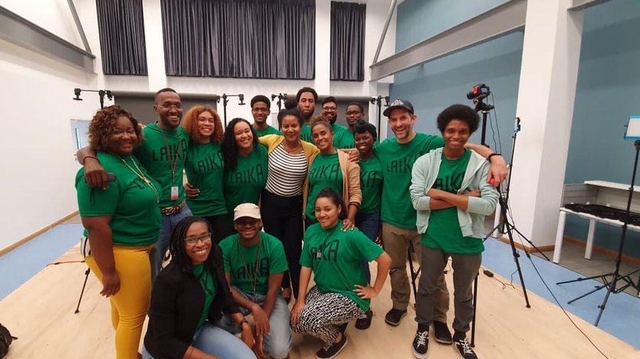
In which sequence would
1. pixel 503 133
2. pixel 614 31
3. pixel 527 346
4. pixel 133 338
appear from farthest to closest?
pixel 503 133 → pixel 614 31 → pixel 527 346 → pixel 133 338

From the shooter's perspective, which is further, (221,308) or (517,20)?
(517,20)

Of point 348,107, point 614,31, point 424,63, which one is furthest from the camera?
point 424,63

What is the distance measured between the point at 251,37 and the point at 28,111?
4.22 meters

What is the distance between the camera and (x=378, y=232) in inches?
86.9

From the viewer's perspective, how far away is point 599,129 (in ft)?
12.2

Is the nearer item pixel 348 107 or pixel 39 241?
pixel 348 107

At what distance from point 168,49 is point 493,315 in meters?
6.87

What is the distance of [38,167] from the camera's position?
3.94 metres

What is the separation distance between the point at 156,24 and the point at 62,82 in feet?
7.33

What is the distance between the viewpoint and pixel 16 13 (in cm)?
372

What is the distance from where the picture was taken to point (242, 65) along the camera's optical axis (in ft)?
21.7

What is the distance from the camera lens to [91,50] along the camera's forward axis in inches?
229

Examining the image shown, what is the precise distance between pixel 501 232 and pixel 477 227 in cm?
269

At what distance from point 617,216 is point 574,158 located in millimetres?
1125

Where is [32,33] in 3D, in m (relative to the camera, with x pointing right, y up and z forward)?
(-3.89, 1.97, 3.94)

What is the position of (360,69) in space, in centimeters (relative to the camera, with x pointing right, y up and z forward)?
(91, 256, 740)

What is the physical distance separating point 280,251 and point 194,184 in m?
0.70

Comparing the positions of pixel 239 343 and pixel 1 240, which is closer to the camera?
pixel 239 343

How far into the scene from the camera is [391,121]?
1.96 metres

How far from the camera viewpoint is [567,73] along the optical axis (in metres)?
3.52

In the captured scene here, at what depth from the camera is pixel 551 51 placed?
11.3ft

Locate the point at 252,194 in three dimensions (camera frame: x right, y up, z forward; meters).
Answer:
(-0.45, -0.10, 2.02)
